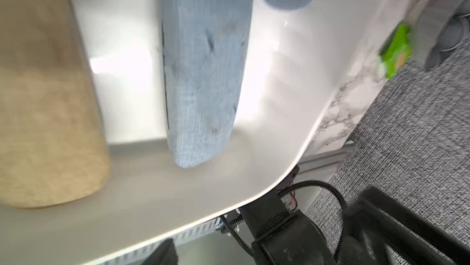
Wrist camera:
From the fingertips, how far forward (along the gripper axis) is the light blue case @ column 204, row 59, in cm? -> About 8.1 cm along the axis.
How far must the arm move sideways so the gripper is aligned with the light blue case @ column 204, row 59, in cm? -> From here, 3.1 cm to the left.
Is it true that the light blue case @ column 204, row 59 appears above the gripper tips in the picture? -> Yes.
